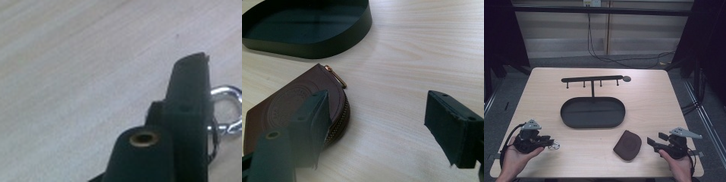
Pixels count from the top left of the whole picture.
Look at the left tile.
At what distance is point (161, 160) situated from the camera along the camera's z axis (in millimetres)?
67

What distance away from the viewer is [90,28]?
0.179 metres

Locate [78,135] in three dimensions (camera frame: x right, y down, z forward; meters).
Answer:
(-0.017, 0.019, 0.165)

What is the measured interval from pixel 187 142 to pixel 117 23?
0.370 feet

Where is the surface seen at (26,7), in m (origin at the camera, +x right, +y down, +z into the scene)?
(-0.045, -0.041, 0.185)

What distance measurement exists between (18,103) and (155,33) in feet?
0.227

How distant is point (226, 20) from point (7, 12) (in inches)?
4.25

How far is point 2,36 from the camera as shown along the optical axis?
0.182 metres

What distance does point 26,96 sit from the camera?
172 millimetres

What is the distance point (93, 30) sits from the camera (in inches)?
7.04

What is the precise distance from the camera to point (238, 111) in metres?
0.161

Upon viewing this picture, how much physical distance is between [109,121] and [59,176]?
0.099 feet

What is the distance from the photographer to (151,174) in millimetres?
64

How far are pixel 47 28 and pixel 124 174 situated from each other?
129 millimetres

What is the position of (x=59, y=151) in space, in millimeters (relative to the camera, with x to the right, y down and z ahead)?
(-25, 26, 164)

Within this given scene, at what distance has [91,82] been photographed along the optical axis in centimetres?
17.1

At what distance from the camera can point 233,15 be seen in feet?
0.572

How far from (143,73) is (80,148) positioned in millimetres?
43
